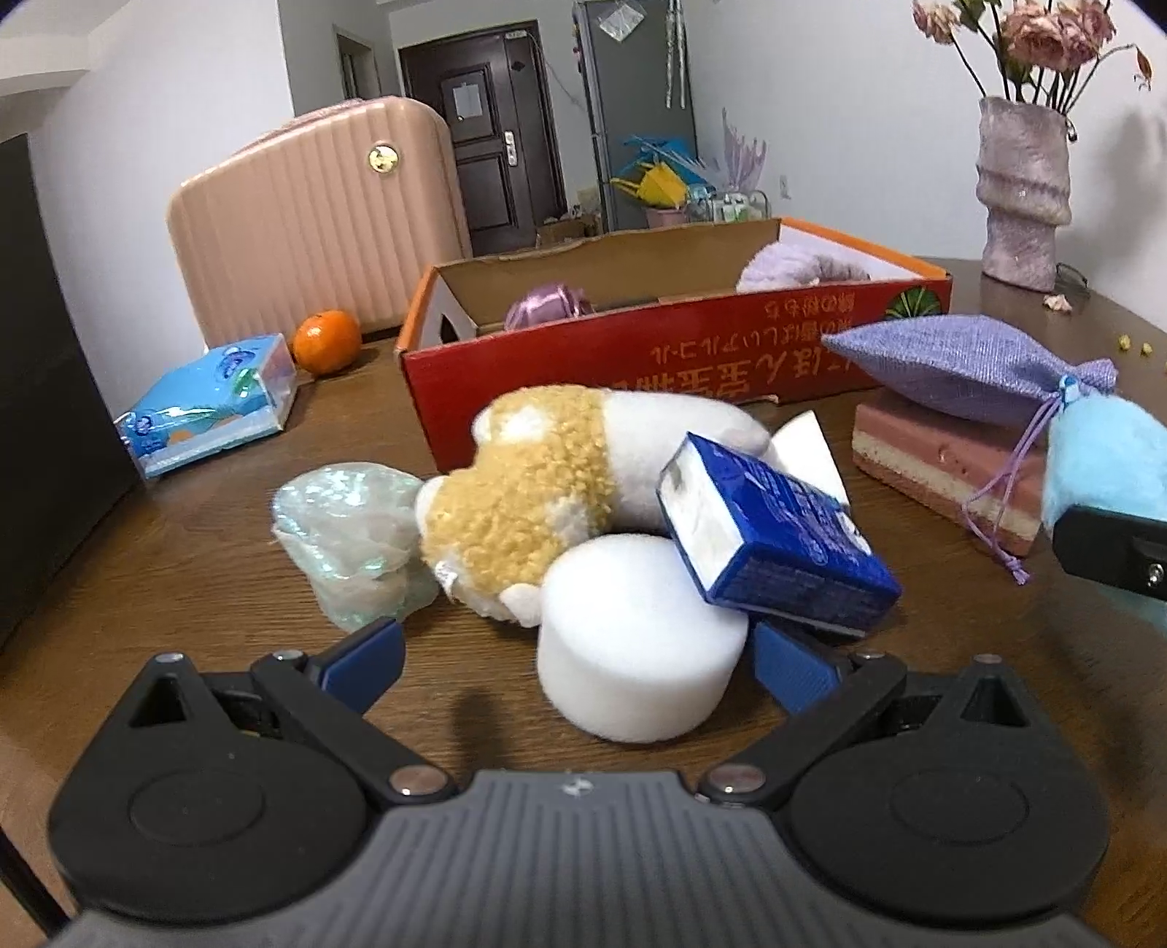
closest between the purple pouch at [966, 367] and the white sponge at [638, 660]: white sponge
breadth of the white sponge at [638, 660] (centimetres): 5
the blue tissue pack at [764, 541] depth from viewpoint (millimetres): 129
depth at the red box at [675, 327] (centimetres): 25
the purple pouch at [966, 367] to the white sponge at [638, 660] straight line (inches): 6
